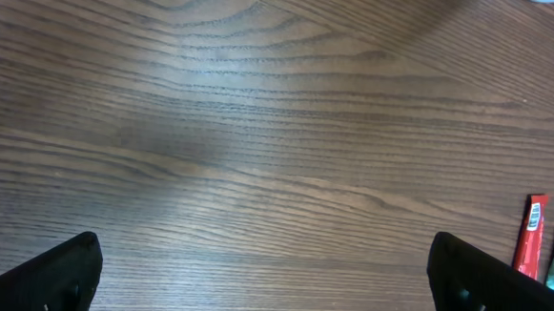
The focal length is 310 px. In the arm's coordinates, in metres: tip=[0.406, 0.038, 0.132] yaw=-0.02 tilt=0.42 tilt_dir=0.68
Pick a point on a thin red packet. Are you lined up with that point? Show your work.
Thin red packet: at (530, 239)
Where the gripper would land: (195, 150)
Offset right in the picture ≈ 0.398 m
Offset up in the picture ≈ -0.136 m
Picture right, in the arm's axes = (cos(yaw), sin(yaw)) = (cos(-0.02), sin(-0.02)) = (1.000, -0.020)
Picture up, in the arm's axes = (-sin(yaw), cos(yaw)) = (0.020, 1.000)
Move = offset right × picture right + offset up × picture up = 0.398 × (1.000, -0.020) + (-0.136) × (0.020, 1.000) = (0.395, -0.144) m
New position = tip + move = (0.406, 0.038) + (0.395, -0.144) = (0.801, -0.106) m
Length of the move = √(0.395² + (-0.144)²) = 0.420 m
Lined up (within 0.02 m)? 0.420 ≥ 0.02, so no
